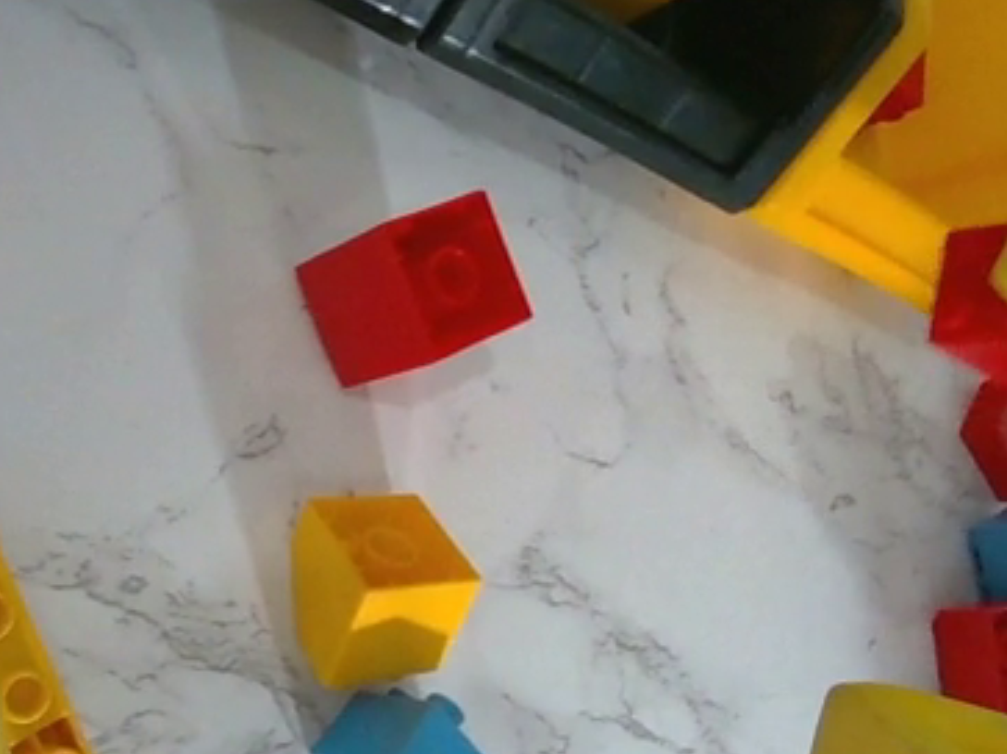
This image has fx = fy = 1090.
Input: Direction in the image for moving the blue brick at column 392, row 749 to the yellow lego at column 386, row 589? Answer up or down.
Output: up
Input: Robot gripper fingers open to 20 mm: is the yellow lego at column 386, row 589 narrow enough to fit between them?
Output: no
